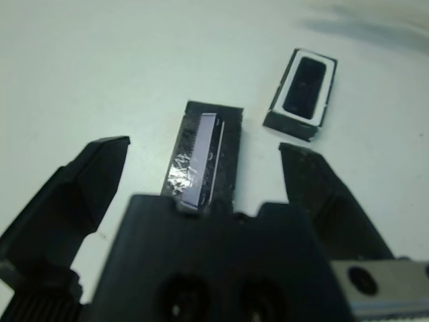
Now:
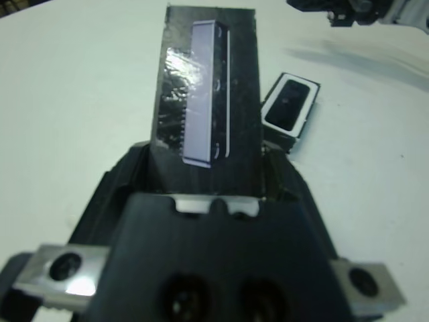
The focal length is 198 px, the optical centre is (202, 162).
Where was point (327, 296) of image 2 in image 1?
on the gripper
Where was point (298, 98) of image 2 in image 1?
[315, 78]
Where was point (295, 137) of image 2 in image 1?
[317, 126]
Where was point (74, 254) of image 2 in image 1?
on the gripper
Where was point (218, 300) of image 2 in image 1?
on the gripper
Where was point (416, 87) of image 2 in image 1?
out of view
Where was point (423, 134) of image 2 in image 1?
out of view
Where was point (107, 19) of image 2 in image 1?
out of view
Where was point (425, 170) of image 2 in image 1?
out of view
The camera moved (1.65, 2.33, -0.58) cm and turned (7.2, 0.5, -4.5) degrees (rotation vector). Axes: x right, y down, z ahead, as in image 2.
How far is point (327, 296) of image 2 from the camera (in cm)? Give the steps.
In image 1: it moves with the camera, so can't triangulate
Depth ≈ 4.2 cm
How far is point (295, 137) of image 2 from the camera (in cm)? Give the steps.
In image 1: (317, 126)
Lens distortion: small
With the camera's turn undone = (317, 126) rotated by (-7.2, -0.5, 4.5) degrees = (315, 160)
Disparity in y = 160 - 137 = 23 px
Pixels from centre = 160 - 162 = -2 px
Depth = (focal length · move down - pixels from centre · move ahead) / disparity = (198 · 2.33 - (-2) · (-0.58)) / 23 = (461.34 - 1.16) / 23 = 460.18 / 23 = 20.0 cm
